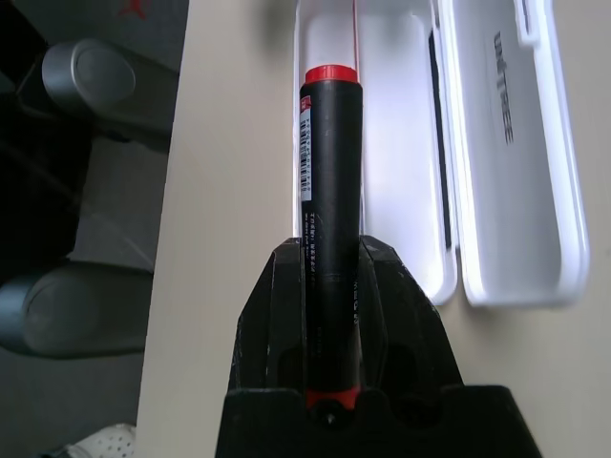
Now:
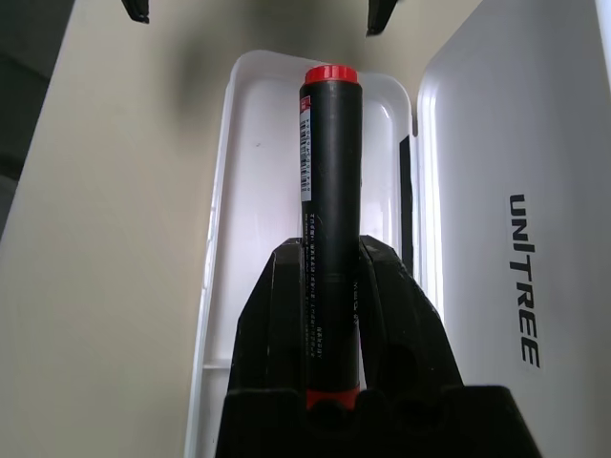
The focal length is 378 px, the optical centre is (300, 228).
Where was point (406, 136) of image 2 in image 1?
[431, 32]
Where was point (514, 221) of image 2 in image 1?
[497, 53]
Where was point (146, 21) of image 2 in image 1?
out of view
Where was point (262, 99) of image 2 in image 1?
[319, 27]
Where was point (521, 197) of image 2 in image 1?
[499, 34]
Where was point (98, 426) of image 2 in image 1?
[239, 242]
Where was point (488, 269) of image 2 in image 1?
[487, 97]
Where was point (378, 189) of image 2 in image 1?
[413, 75]
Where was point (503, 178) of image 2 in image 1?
[490, 28]
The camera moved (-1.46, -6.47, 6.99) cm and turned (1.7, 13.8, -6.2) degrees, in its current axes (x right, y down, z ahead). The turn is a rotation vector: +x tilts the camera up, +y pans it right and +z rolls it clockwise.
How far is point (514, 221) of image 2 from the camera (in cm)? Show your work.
In image 1: (497, 53)
Lens distortion: small
Corrected for the turn = (497, 53) rotated by (-1.7, -13.8, 6.2) degrees = (406, 97)
Parallax in y = 97 - 221 = -124 px
Pixels from centre = 97 - 228 = -131 px
Depth = (focal length * move down - pixels from centre * move ahead) / parallax = (378 * (-6.47) - (-131) * 6.99) / (-124) = (-2445.66 - (-915.69)) / (-124) = -1529.97 / (-124) = 12.3 cm
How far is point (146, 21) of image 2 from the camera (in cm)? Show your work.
In image 1: out of view, so can't triangulate
Depth by eye: about 11.8 cm
